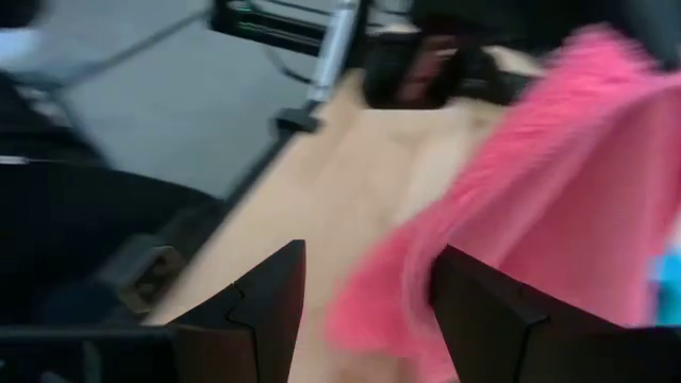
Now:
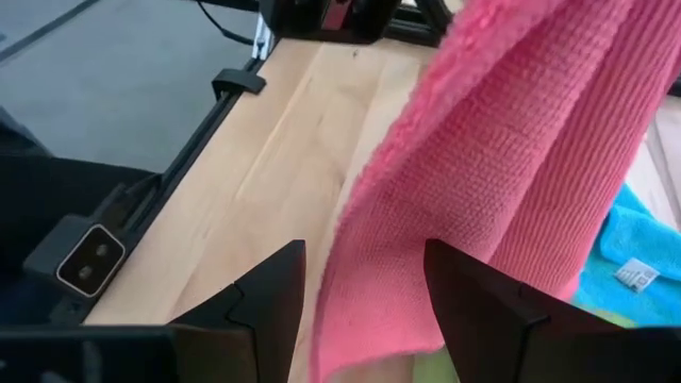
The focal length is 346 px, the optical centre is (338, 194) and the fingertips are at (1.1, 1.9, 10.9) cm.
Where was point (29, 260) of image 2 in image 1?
[98, 272]
